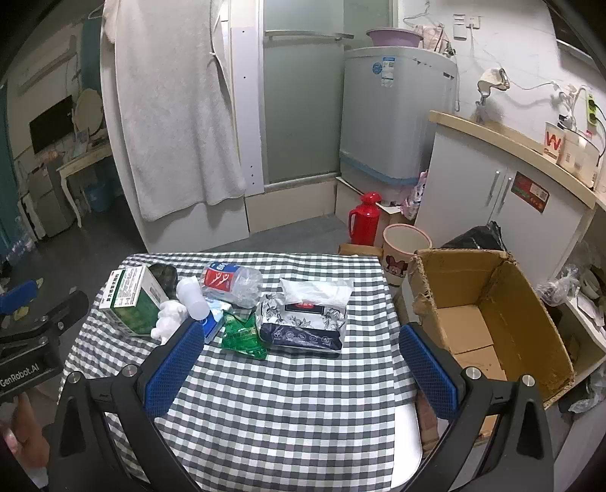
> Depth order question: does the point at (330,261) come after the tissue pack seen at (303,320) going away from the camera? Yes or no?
Yes.
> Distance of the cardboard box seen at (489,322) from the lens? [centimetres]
~34.7 cm.
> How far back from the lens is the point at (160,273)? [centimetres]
~36.2 cm.
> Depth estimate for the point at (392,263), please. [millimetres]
~979 mm.
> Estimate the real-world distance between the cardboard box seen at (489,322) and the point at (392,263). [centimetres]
~63.9 cm.
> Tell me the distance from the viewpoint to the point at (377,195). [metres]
~1.006 m.
